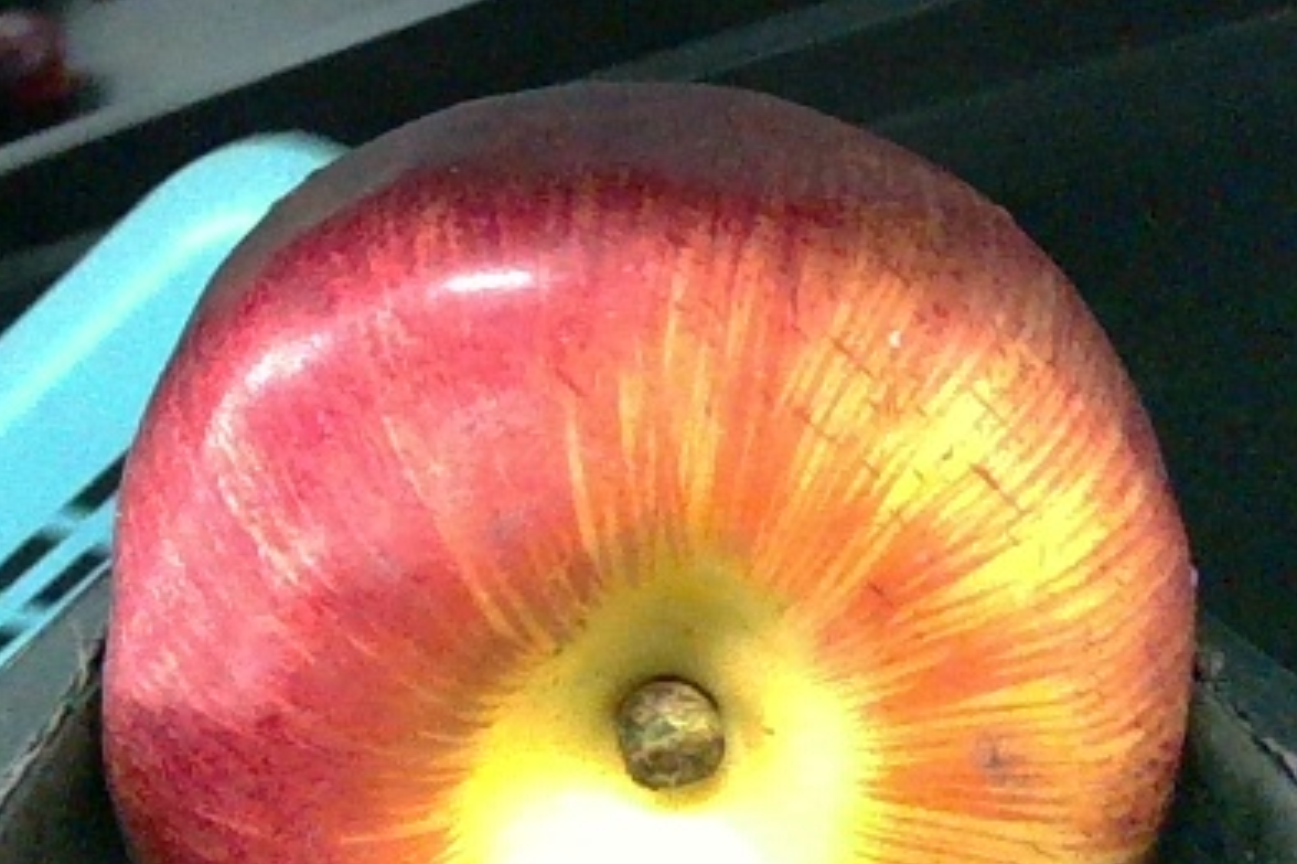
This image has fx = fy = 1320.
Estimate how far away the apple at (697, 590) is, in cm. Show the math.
Actual size: about 6.2 cm
Endpoints: (114, 590), (1196, 590)
Apparent size = 1196 - 114 = 1082 px
Distance from the camera = focal length * actual size / apparent size = 1320 * 6.2 / 1082 = 7.6 cm
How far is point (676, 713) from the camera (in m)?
0.07
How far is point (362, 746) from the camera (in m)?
0.07
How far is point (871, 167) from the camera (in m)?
0.07
